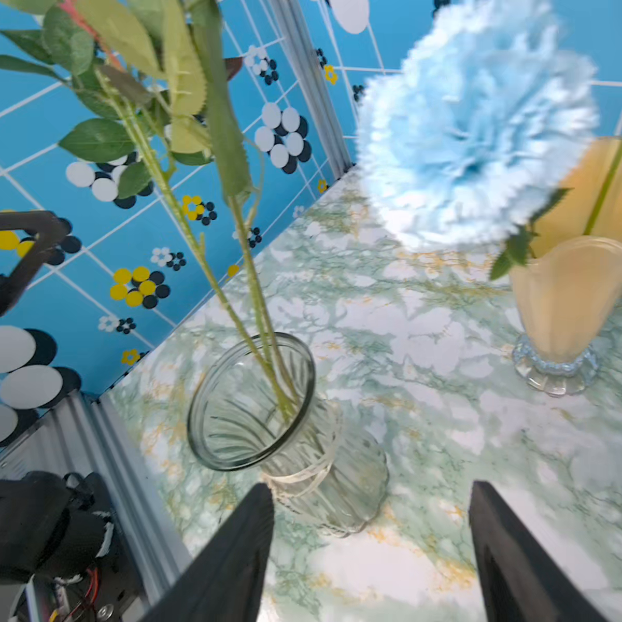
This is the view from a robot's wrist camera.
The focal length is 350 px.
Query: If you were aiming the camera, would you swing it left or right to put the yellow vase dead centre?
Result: right
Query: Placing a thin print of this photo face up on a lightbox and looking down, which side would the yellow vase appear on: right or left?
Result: right
